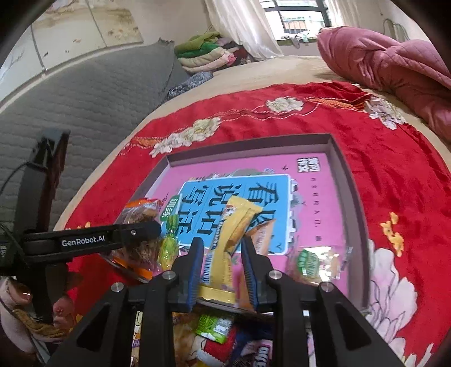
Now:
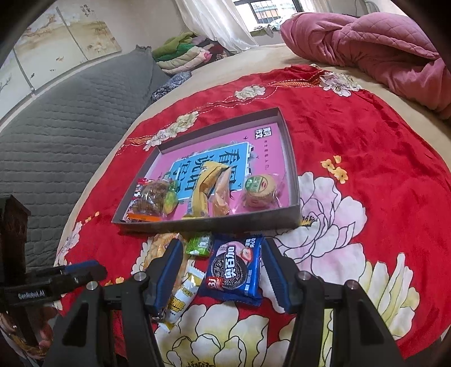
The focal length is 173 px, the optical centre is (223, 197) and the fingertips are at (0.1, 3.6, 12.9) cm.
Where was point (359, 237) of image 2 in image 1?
[404, 330]
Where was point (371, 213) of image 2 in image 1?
[422, 302]
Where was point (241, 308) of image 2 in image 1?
out of view
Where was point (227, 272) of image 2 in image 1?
out of view
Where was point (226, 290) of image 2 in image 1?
out of view
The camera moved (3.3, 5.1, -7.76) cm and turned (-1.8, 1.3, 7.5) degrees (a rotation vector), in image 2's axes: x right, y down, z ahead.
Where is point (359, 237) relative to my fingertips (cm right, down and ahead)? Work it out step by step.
Same point in image 1: (404, 330)
Lens distortion: too large to triangulate
Depth ≈ 12.7 cm
Right of the camera ≈ 13.2 cm
Down from the camera ≈ 3.9 cm
Offset = (right, down, depth) - fingertips = (13.2, 3.9, 12.7) - (0.1, 3.6, 12.9) = (13.1, 0.3, -0.2) cm
Would the fingertips close on that exact spot? no
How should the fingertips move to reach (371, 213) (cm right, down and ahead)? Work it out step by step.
Same point in image 1: (422, 302)
Lens distortion: too large to triangulate
Depth ≈ 13.3 cm
Right of the camera ≈ 15.6 cm
Down from the camera ≈ 1.7 cm
Offset = (right, down, depth) - fingertips = (15.6, 1.7, 13.3) - (0.1, 3.6, 12.9) = (15.5, -1.9, 0.4) cm
Would the fingertips close on that exact spot? no
